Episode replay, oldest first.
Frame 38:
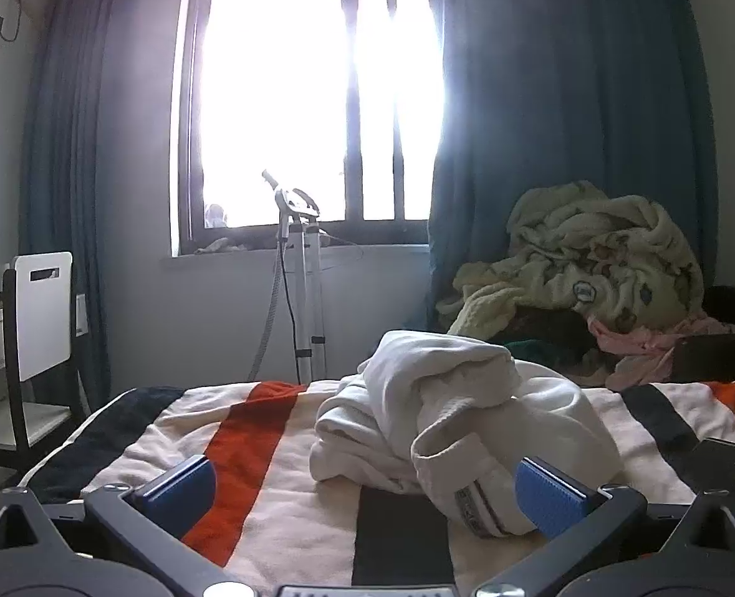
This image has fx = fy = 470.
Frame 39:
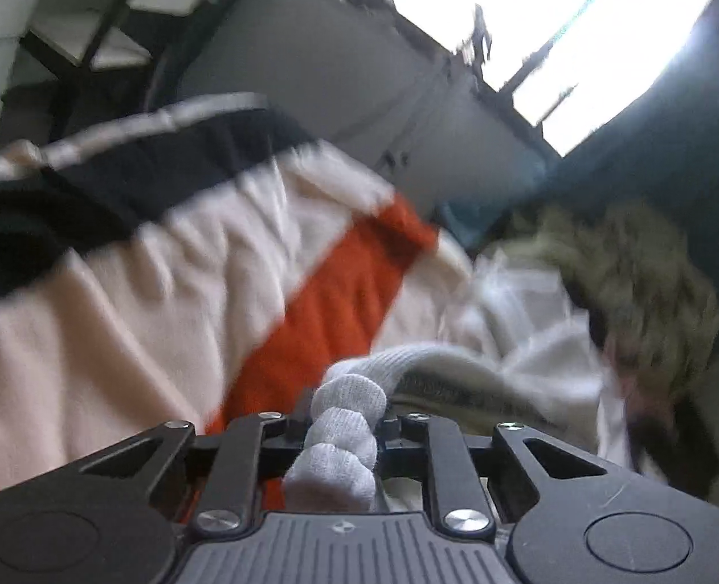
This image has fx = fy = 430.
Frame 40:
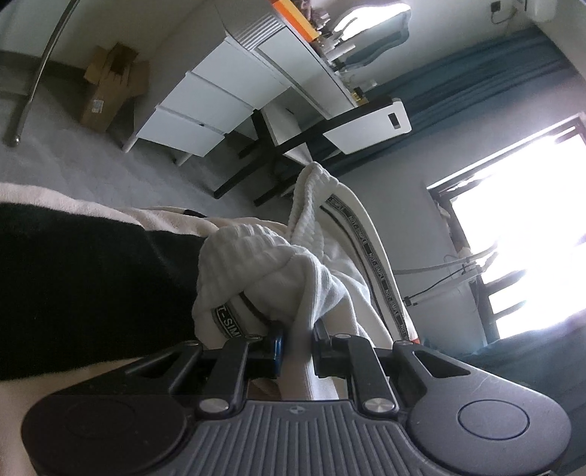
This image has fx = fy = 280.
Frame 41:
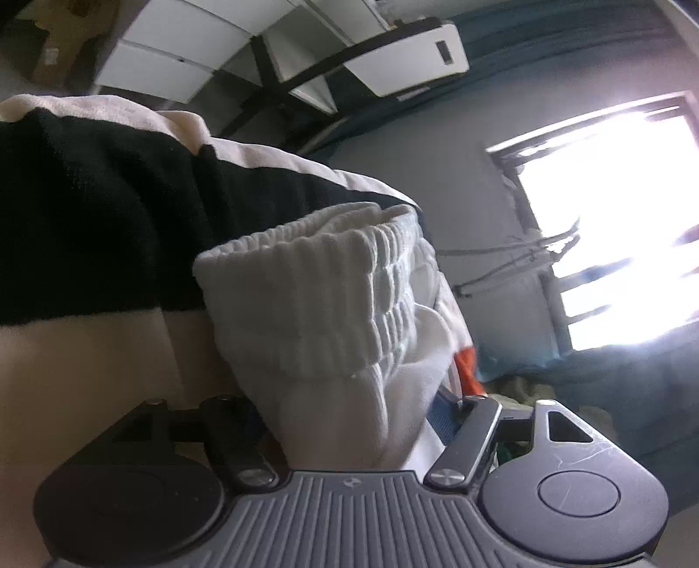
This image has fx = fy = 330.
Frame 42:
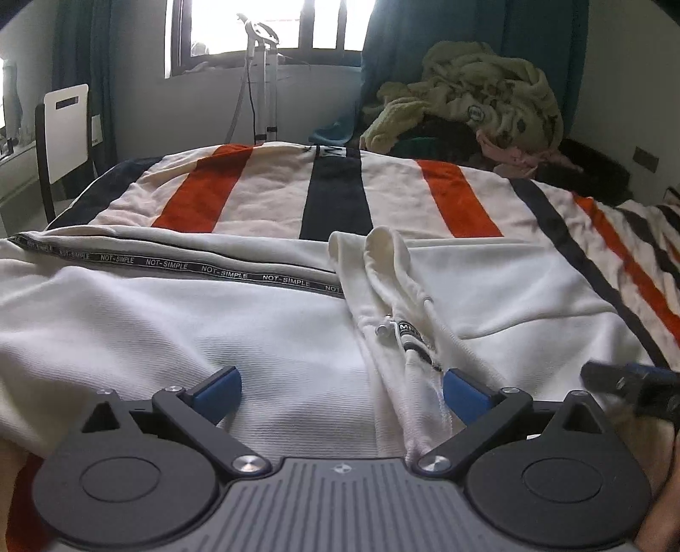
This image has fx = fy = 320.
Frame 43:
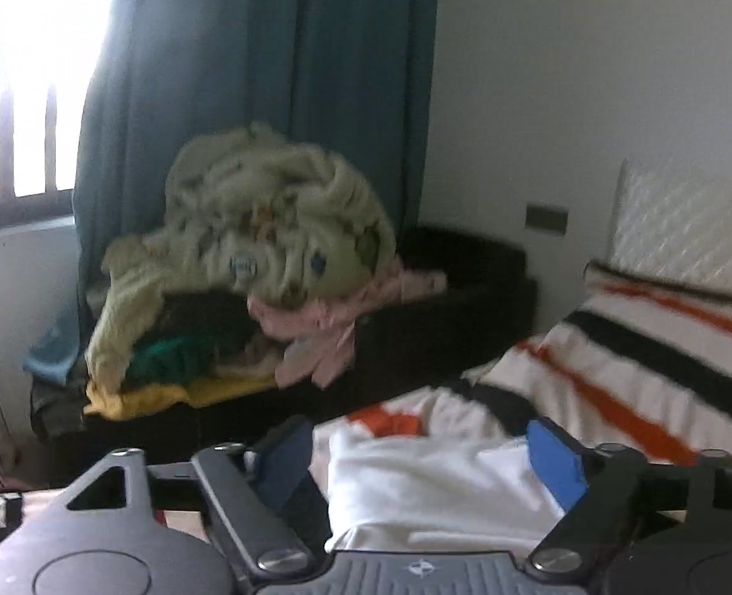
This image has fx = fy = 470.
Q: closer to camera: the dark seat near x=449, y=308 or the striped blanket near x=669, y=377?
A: striped blanket
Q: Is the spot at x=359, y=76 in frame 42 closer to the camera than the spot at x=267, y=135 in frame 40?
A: no
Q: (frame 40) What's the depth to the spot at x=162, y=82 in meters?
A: 0.80
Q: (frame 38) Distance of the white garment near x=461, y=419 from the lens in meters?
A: 0.47
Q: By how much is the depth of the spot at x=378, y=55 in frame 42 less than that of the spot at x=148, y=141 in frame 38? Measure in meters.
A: 0.53
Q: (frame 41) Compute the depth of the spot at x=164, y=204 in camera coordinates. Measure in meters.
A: 0.11
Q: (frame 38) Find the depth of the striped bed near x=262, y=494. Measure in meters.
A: 0.47
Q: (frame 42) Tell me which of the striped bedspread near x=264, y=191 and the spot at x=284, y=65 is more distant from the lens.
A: spot at x=284, y=65
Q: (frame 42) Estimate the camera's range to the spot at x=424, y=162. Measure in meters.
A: 0.63
